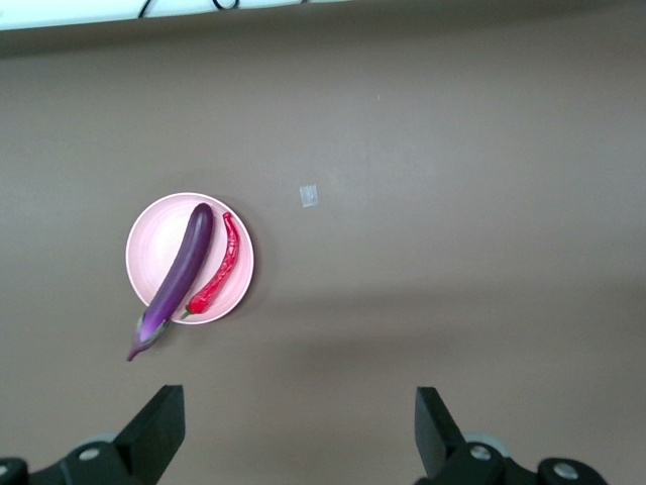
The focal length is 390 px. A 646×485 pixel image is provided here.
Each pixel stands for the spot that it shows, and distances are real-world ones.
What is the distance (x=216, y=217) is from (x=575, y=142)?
535mm

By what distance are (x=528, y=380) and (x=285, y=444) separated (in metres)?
0.386

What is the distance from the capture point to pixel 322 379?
0.606 m

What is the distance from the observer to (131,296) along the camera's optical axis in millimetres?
624

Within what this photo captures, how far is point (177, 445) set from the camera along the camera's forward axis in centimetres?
14.2

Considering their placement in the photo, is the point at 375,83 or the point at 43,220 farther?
the point at 43,220

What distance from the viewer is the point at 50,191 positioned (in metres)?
0.623

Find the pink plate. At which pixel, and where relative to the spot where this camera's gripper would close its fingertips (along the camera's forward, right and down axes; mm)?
[151, 237], offset (441, -260, -76)

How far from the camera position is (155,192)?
610 millimetres

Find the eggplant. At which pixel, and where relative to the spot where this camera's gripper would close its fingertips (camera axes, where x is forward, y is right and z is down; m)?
(181, 272), offset (0.393, -0.197, -0.026)

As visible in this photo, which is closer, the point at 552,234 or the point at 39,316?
the point at 552,234

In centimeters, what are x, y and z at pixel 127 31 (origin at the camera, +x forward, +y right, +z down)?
(59.6, -30.5, -33.1)

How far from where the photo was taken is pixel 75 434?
647 millimetres

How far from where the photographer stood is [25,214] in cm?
62.9

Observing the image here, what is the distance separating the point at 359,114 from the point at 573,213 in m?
0.341

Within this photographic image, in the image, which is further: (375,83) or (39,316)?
(39,316)

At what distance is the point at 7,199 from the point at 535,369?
870 mm

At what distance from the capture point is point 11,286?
639 millimetres

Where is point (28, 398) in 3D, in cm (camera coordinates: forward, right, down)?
(65.0, -49.8, 25.4)
